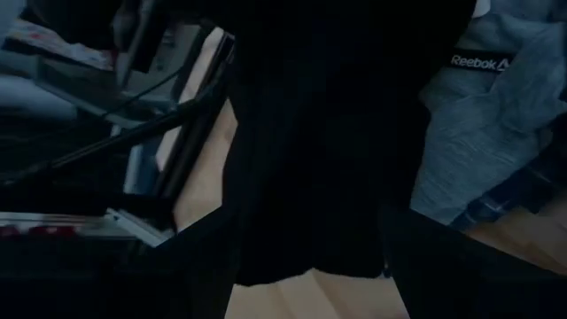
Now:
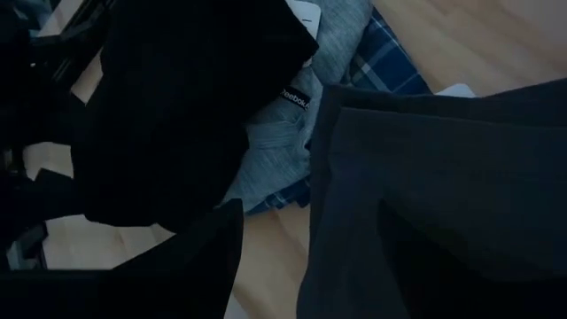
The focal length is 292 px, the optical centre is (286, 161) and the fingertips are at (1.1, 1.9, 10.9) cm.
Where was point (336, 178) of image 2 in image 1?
out of view
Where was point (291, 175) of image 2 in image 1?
[508, 163]
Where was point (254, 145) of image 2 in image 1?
[436, 136]
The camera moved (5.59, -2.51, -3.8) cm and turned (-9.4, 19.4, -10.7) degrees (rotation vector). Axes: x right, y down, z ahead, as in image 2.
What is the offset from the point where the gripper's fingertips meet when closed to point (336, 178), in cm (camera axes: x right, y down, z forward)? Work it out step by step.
In image 1: out of view, so can't triangulate
Depth by eye ≈ 16.2 cm
Right of the camera = (x - centre x) * depth / focal length = (336 - 286) * 16.2 / 292 = 2.8 cm
Down from the camera = (y - centre y) * depth / focal length = (178 - 161) * 16.2 / 292 = 0.9 cm
From the fingertips = (right, down, depth) - fingertips = (2.8, 0.9, 16.2) - (1.1, 1.9, 10.9) = (1.7, -1.0, 5.3) cm
Would the fingertips close on that exact spot? no
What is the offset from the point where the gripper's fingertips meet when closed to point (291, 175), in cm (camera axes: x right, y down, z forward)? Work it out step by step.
In image 1: (508, 163)
Lens distortion: small
Without the rotation = (508, 163) rotated by (9.4, -19.4, 10.7) degrees = (381, 145)
Parallax in x = 381 - 291 = 90 px
Pixels from centre = 381 - 286 = 95 px
Depth = (focal length * move right - pixels from centre * move ahead) / parallax = (292 * 5.59 - 95 * (-3.8)) / 90 = (1632.28 - (-361)) / 90 = 1993.28 / 90 = 22.1 cm
Right of the camera = (x - centre x) * depth / focal length = (291 - 286) * 22.1 / 292 = 0.4 cm
Down from the camera = (y - centre y) * depth / focal length = (175 - 161) * 22.1 / 292 = 1.1 cm
From the fingertips = (right, down, depth) - fingertips = (0.4, 1.1, 22.1) - (1.1, 1.9, 10.9) = (-0.7, -0.8, 11.2) cm
Would the fingertips close on that exact spot? no
